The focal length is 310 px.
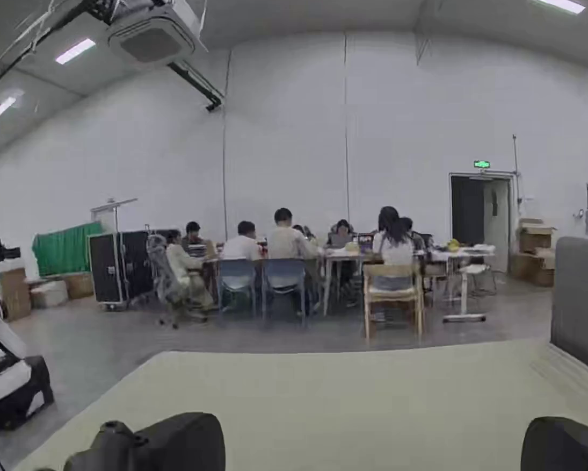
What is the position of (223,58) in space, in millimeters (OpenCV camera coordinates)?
(-1880, -4153, 6538)

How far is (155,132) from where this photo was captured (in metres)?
6.904

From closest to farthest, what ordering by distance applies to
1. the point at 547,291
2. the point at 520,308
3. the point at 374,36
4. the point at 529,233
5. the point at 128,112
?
1. the point at 520,308
2. the point at 547,291
3. the point at 529,233
4. the point at 374,36
5. the point at 128,112

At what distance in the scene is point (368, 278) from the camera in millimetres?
2934

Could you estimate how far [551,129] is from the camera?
16.569 ft

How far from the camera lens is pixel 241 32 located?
6.002 metres

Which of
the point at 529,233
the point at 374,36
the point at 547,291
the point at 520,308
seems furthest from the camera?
the point at 374,36

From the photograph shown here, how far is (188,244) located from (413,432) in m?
4.632

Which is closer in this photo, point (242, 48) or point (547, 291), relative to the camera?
point (547, 291)

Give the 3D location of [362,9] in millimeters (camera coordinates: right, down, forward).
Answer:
(1046, -4684, 5154)

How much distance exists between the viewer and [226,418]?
86.9 centimetres

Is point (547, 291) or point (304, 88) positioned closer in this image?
point (547, 291)

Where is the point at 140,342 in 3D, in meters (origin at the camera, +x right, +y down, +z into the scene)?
(-1.859, 1.147, 3.234)

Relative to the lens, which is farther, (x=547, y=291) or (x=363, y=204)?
(x=363, y=204)

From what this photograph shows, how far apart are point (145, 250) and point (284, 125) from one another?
3.674 metres

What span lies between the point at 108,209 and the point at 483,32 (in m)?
9.827

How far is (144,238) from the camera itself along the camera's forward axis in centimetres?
552.3

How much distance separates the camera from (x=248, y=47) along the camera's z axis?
21.042ft

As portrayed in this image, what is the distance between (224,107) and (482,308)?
638.9cm

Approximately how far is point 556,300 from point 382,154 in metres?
5.256

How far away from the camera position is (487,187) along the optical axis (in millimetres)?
6068

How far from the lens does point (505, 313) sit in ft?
9.644

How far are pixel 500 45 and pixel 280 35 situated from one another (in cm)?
507.4
